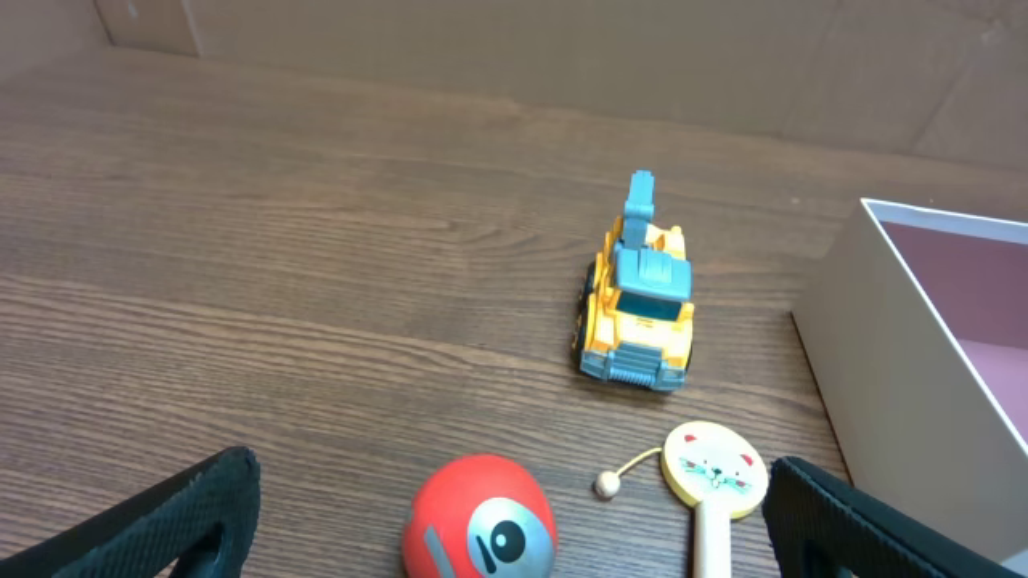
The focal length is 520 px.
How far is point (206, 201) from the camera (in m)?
0.39
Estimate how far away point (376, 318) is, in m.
0.32
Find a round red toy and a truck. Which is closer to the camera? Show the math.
Round red toy: at (479, 532), depth ≈ 17.6 cm
Truck: at (633, 329), depth ≈ 27.0 cm
Compare the depths: 17.6 < 27.0
Closer to the camera: round red toy
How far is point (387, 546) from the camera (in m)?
0.22
